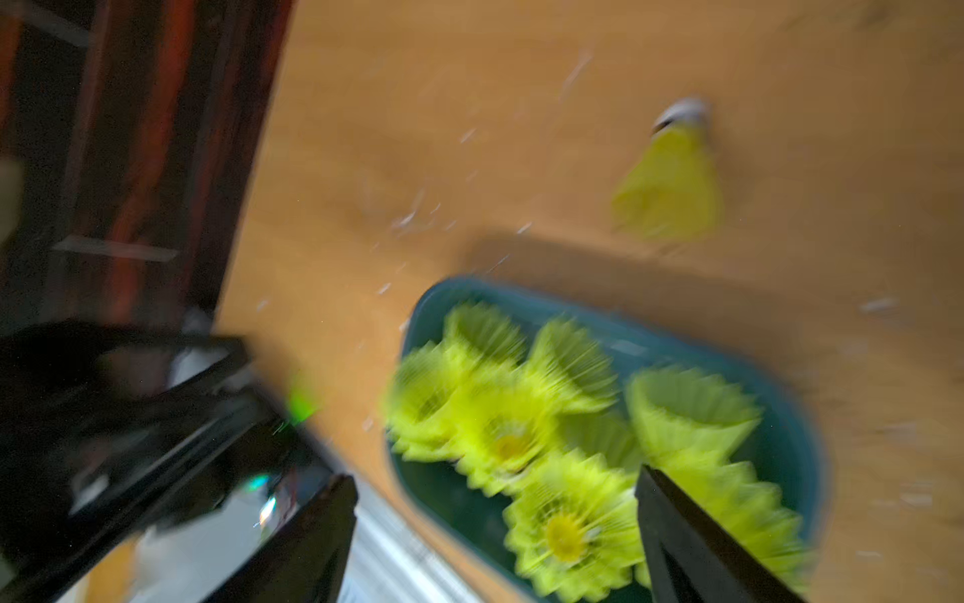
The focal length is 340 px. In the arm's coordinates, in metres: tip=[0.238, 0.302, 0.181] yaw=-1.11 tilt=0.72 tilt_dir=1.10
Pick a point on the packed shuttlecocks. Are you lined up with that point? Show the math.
Packed shuttlecocks: pixel (520, 433)
Where the gripper would land if it went straight down: (583, 406)
Gap right in the image ≈ -0.037 m
Gap up in the image ≈ -0.018 m
Image right, in the arm's axes = (cos(yaw), sin(yaw)) = (cos(-1.11), sin(-1.11)) = (0.445, -0.896)
Image up, in the arm's axes = (-sin(yaw), cos(yaw)) = (0.896, 0.445)
Move = gap right × image right + gap up × image up = -0.037 × (0.445, -0.896) + (-0.018) × (0.896, 0.445) = (-0.033, 0.025) m
Target = tip + move = (0.238, 0.302) + (-0.033, 0.025) = (0.205, 0.327) m
Distance to move = √((-0.033)² + 0.025²) = 0.041 m
Lined up (within 0.02 m)? 0.041 ≥ 0.02, so no
